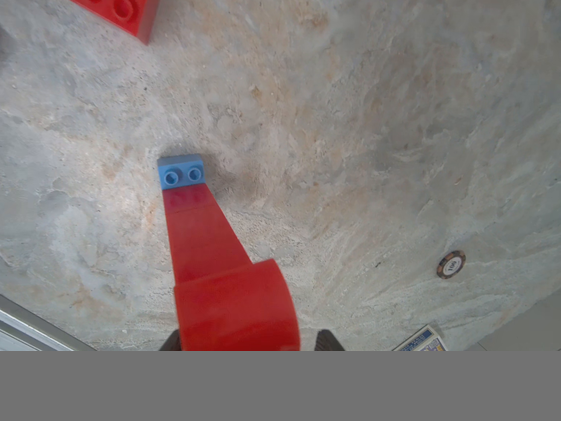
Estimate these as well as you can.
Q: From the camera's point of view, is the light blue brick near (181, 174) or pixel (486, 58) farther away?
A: Pixel (486, 58), I'd say.
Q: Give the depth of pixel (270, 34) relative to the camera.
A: 18.4 centimetres, roughly.
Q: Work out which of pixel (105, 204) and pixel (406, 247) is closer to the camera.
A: The nearer one is pixel (105, 204).
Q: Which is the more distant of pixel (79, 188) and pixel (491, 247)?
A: Pixel (491, 247) is the more distant one.
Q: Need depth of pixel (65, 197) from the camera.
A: About 16.5 centimetres.
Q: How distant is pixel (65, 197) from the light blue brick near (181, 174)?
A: Looks like 9.2 centimetres.
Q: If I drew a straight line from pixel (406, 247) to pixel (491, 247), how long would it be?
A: Estimated: 15.0 centimetres.
